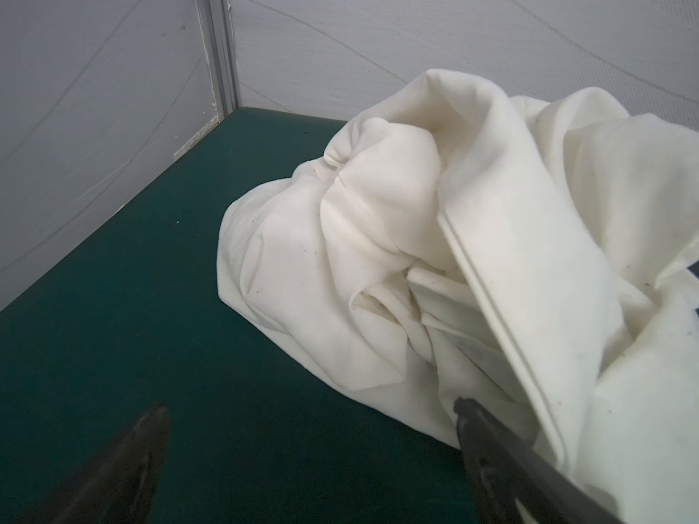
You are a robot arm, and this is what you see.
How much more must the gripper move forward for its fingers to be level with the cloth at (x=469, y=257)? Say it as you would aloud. Two centimetres
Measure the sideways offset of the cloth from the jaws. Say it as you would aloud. Five centimetres to the right
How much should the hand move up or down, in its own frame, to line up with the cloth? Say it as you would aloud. Four centimetres up
